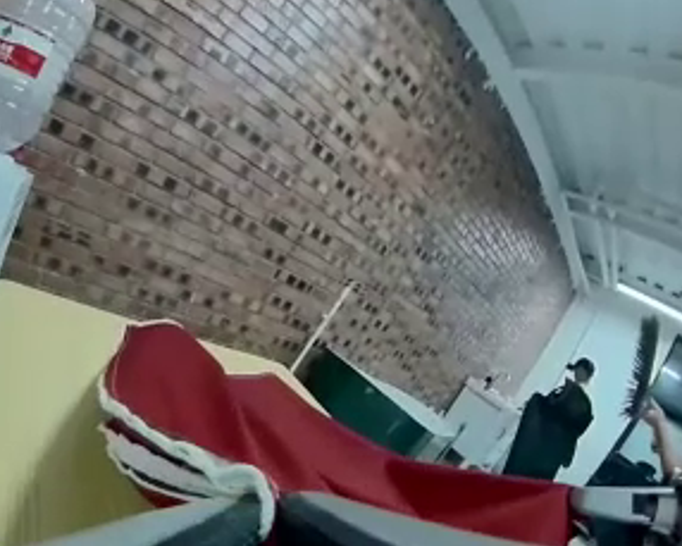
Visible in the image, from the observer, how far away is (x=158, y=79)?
1.05 meters

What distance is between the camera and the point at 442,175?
2078 mm

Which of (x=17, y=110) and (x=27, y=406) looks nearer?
(x=27, y=406)

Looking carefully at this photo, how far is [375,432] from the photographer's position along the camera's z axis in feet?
5.41

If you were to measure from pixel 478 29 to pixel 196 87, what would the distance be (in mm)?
1653

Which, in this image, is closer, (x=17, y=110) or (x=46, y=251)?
(x=17, y=110)

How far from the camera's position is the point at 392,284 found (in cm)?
213.4

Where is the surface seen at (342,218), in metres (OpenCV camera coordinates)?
(0.008, -0.261, 1.730)

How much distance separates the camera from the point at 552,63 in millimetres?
2079

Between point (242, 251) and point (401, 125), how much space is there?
100.3cm

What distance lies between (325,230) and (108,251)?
945 mm

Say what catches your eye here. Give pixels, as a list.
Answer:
- cloth [222,435]

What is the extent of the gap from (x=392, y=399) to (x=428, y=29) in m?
1.80

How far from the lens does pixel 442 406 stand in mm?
3255

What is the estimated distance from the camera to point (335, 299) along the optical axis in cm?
188.1

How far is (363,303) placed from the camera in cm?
203.7

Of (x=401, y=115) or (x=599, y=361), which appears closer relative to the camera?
(x=401, y=115)

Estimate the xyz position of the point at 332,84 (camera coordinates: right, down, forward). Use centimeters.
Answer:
(-1.6, -79.0, 146.2)
